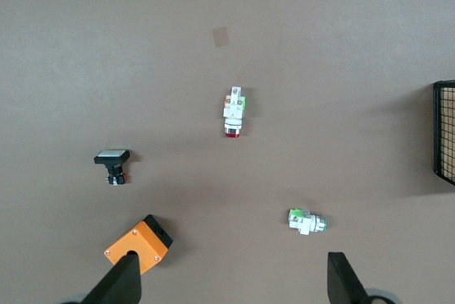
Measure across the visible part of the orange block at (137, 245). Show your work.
Real size ≈ 6.9 cm
Edges: (127, 233), (153, 265)
Apparent size = √((153 − 127)² + (265 − 233)²) = 41 px
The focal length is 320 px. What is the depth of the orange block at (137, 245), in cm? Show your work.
Depth = focal length × real size / apparent size = 320 × 6.9 / 41 = 53.9 cm
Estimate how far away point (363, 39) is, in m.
0.51
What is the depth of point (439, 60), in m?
0.51
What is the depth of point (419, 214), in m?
0.56
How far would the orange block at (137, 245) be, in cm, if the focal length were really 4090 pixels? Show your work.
Depth = focal length × real size / apparent size = 4090 × 6.9 / 41 = 688.3 cm
